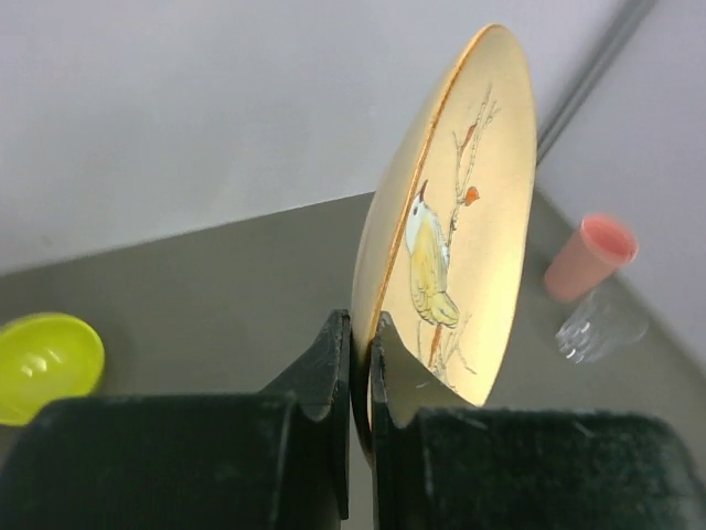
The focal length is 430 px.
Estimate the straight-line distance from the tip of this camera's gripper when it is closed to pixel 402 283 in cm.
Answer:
3.1

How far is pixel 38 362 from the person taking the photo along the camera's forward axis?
1.438 feet

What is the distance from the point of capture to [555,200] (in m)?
0.864

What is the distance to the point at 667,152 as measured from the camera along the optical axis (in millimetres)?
670

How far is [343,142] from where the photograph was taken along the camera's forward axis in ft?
2.068

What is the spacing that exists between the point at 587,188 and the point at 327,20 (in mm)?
582

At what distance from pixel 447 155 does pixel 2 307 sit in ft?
1.743

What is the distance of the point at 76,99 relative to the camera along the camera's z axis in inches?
16.05

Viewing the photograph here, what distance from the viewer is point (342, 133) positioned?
612 mm

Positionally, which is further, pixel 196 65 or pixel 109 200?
pixel 109 200

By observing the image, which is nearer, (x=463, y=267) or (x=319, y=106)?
(x=463, y=267)

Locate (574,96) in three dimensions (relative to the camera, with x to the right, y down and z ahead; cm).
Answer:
(38.8, -30.4, 76.7)

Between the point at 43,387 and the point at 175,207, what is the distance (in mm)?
260

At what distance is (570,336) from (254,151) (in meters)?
0.558

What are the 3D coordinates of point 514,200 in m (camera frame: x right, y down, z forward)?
(0.093, -0.039, 0.255)

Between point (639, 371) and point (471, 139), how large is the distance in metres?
0.669

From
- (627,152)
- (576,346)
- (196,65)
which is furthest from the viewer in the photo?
(627,152)

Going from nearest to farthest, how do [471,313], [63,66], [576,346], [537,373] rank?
[471,313] → [63,66] → [537,373] → [576,346]

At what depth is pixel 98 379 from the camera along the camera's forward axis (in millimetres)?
437

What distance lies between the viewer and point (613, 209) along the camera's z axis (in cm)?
76.3

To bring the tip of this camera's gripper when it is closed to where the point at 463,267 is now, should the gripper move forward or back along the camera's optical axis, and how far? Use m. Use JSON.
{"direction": "forward", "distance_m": 0.085}

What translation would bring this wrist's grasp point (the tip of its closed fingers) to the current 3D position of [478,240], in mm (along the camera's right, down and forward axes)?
(67, -34, 95)

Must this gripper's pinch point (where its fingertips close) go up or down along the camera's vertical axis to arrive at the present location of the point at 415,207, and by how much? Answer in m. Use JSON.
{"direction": "up", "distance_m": 0.042}

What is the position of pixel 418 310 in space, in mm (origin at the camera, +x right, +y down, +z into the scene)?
(27, 20, 195)

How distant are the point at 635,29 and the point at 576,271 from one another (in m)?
0.399

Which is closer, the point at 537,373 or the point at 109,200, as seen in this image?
the point at 109,200

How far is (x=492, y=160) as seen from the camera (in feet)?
0.732
